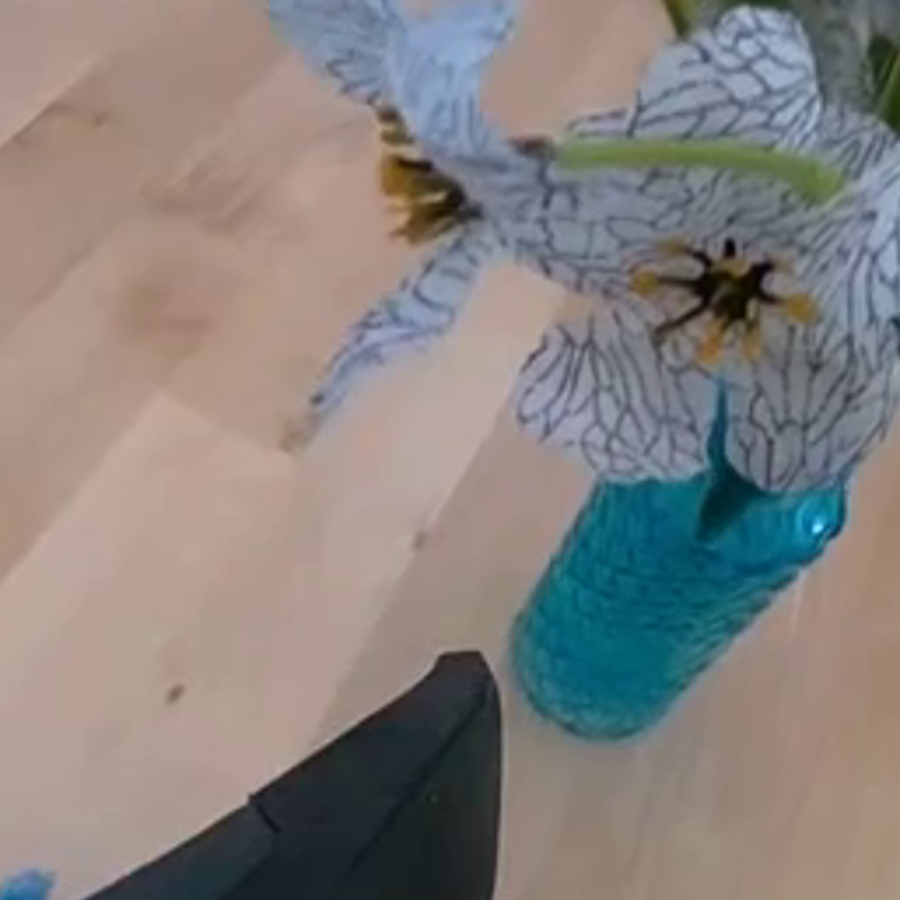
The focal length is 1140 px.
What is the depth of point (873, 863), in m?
0.350
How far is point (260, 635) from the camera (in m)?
0.324
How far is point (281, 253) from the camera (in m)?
0.392
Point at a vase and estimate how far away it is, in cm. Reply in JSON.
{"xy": [660, 583], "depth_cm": 26.6}
